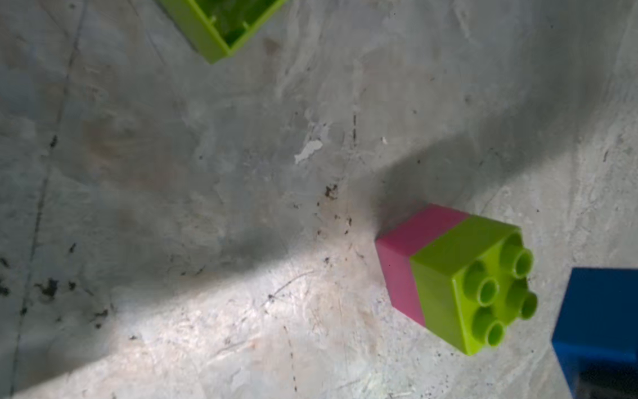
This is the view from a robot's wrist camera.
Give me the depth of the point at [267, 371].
0.138 m
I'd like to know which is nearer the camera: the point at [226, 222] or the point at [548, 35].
The point at [226, 222]
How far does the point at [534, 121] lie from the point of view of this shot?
0.185 m
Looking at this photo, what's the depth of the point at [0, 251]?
0.092 m
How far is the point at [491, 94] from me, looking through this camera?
0.168 m
